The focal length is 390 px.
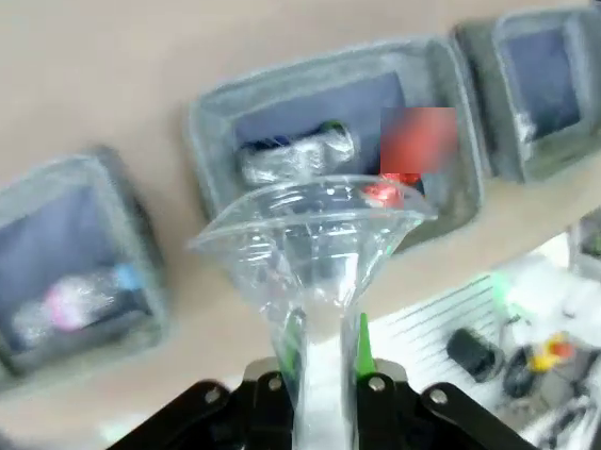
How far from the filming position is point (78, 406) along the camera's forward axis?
0.438 metres

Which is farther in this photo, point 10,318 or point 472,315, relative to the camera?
point 472,315

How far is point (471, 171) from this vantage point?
16.28 inches

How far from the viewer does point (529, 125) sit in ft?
1.614

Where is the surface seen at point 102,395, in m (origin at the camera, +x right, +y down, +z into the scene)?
(-0.272, 0.230, 0.444)

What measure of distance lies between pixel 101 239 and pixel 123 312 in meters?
0.090

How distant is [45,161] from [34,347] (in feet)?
0.781

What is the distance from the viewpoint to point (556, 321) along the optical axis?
62.0cm

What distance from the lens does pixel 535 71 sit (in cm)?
47.6

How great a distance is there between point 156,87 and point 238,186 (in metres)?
0.143

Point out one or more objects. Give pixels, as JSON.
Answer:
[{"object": "cup", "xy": [312, 232]}]

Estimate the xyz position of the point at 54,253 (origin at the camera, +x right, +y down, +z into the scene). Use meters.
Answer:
(-0.285, 0.030, 0.385)

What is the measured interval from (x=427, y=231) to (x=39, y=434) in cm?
63.4

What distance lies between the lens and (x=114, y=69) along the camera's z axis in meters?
0.364

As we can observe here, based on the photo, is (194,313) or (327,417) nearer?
(327,417)

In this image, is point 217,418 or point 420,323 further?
point 420,323

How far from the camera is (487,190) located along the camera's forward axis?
507 millimetres

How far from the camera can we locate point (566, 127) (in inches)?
20.18
